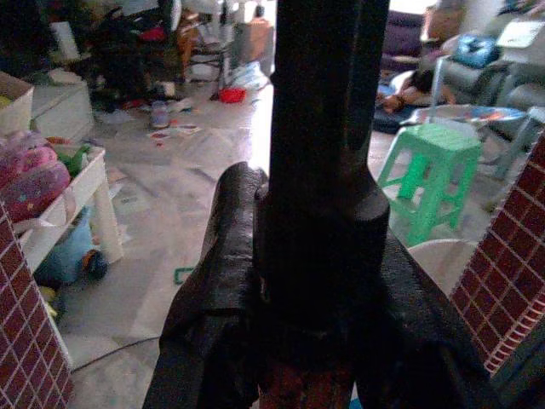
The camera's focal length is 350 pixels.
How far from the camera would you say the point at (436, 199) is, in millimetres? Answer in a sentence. In this image, the depth of the point at (436, 199) is roughly 963mm.
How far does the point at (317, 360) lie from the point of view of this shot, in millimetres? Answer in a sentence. Looking through the camera, the point at (317, 360) is about 61mm away.
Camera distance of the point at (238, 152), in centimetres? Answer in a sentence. The camera is separated from the point at (238, 152) by 139.4cm.
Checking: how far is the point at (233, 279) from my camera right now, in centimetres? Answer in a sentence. The depth of the point at (233, 279) is 5.9cm.
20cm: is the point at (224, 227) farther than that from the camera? Nope.
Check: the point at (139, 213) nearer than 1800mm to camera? Yep.
